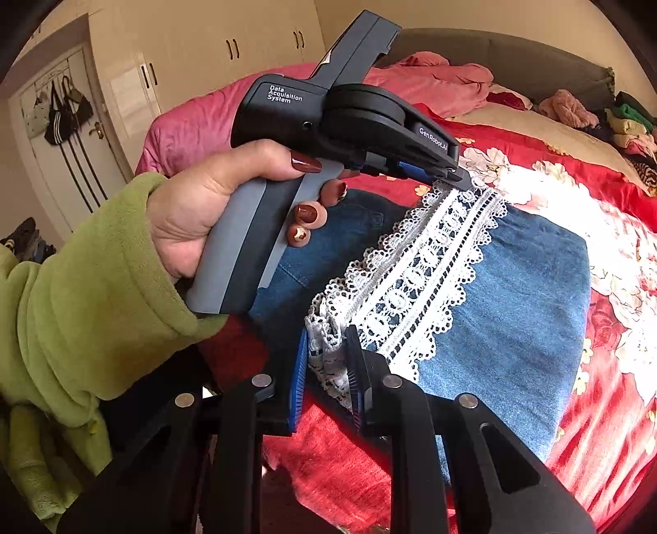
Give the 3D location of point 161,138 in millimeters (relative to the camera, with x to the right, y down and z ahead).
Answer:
(-364, -291, 413)

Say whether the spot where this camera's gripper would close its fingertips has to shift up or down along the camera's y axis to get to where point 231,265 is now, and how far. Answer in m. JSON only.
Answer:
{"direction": "up", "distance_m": 0.039}

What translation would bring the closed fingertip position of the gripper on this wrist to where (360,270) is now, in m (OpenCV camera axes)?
(0.021, -0.036, 0.031)

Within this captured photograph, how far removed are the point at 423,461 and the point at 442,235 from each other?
16.0 centimetres

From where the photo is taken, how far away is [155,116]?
1.380m

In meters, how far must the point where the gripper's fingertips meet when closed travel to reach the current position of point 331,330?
0.009

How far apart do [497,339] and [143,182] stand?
238 mm

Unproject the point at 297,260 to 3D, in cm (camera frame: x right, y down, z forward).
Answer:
(-2.5, -0.9, 22.1)

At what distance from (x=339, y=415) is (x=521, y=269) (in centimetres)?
17.4

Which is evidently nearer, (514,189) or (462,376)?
(462,376)

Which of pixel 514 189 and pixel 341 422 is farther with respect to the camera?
pixel 514 189

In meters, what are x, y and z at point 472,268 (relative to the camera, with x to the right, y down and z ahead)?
(0.108, -0.002, 0.164)

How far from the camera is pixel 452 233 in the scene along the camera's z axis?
0.173 metres

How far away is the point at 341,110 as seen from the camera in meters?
0.095

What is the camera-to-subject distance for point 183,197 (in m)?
0.112

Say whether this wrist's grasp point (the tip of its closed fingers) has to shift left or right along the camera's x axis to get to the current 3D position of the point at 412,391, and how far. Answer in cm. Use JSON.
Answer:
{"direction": "right", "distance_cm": 2.7}

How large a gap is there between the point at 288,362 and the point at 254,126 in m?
0.108

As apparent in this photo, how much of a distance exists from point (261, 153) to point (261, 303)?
119 millimetres

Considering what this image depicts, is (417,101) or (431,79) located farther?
(431,79)

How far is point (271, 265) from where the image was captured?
0.154 meters

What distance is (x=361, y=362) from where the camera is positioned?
0.094 meters

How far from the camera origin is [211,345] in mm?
218

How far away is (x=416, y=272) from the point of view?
15.8cm

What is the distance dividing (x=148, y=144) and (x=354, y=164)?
0.552 metres

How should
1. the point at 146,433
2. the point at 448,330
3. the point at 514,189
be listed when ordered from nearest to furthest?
the point at 146,433 < the point at 448,330 < the point at 514,189

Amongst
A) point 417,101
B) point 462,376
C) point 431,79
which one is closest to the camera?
point 462,376

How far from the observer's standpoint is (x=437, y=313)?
5.86 inches
